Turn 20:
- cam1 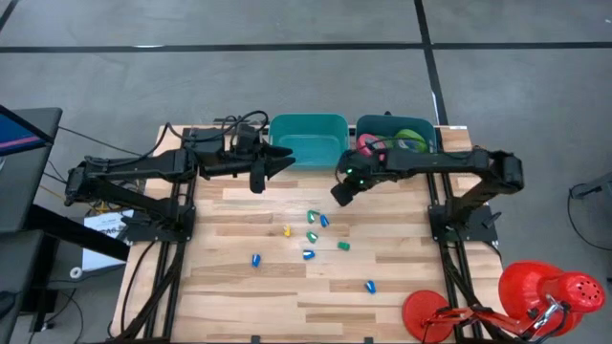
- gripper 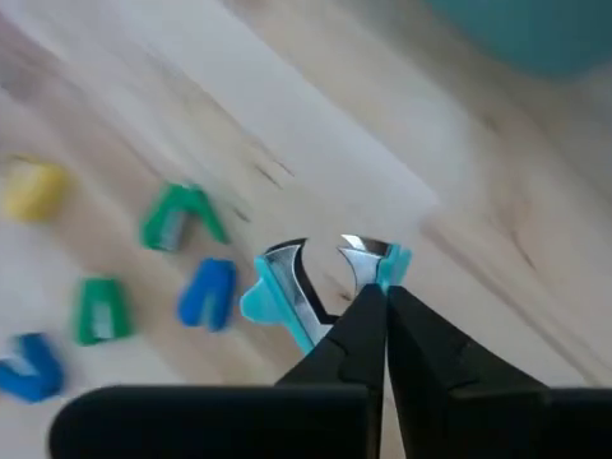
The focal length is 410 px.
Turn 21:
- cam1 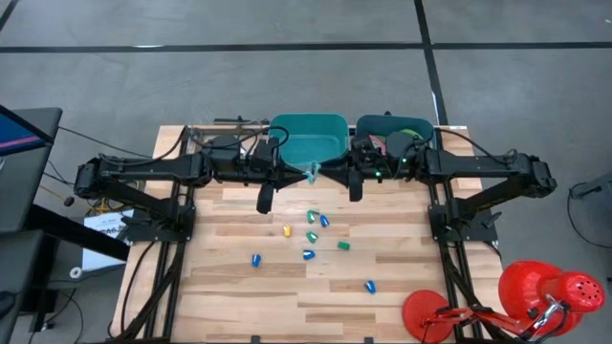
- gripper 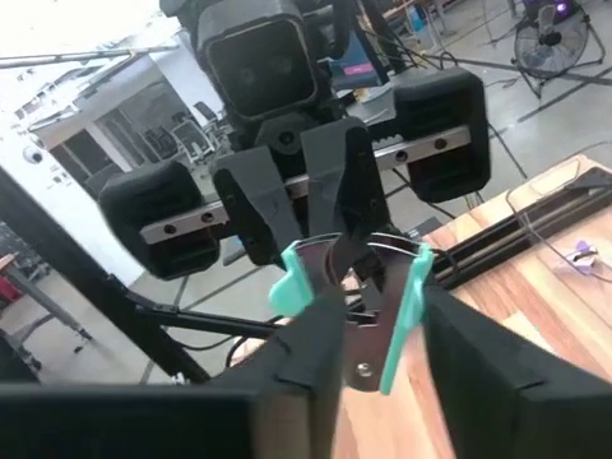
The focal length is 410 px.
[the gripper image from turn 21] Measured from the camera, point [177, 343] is 66.4 cm away.
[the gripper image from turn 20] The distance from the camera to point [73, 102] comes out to 26.9 cm.
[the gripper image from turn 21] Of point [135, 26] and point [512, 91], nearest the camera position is point [512, 91].
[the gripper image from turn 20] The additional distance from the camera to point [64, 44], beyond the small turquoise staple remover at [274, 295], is 14.3 cm.
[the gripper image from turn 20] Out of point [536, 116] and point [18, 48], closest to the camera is point [536, 116].
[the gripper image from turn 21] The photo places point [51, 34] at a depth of 413.5 cm.
